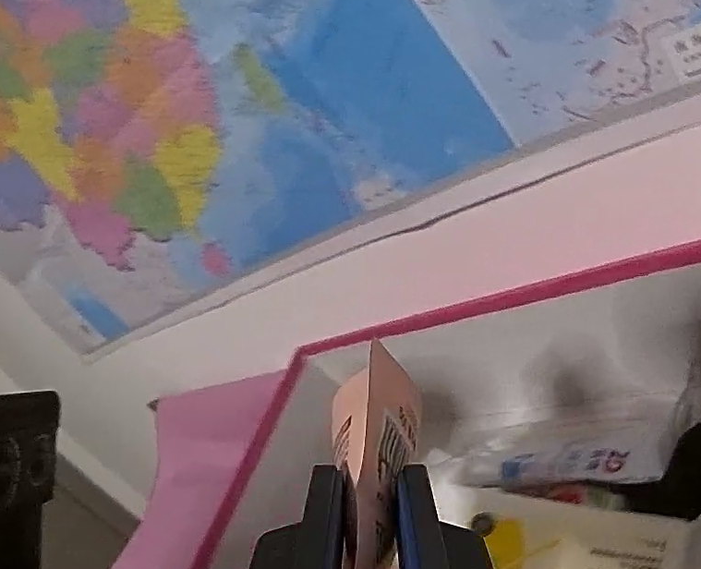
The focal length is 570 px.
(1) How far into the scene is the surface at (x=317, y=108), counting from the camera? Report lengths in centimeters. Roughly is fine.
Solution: Roughly 30cm.
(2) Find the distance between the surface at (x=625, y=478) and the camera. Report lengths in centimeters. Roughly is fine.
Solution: Roughly 19cm.
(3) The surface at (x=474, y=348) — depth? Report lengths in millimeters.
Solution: It's 301mm away.
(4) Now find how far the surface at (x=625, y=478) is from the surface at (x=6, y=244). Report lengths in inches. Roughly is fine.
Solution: Estimated: 30in.
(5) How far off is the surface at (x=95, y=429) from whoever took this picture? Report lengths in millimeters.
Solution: Maybe 1153mm.
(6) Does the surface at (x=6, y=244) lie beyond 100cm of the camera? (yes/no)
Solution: no
